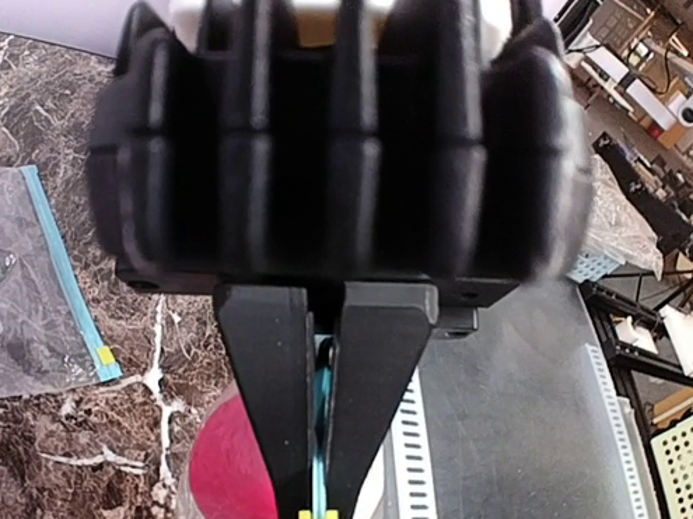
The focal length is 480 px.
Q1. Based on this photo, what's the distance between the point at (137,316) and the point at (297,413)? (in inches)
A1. 11.3

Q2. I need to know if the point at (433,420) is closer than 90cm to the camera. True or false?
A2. True.

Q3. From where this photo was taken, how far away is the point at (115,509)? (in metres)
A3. 0.248

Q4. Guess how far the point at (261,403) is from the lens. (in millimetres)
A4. 95

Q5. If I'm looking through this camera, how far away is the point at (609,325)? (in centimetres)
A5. 71.8

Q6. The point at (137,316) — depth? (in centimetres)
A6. 34.1

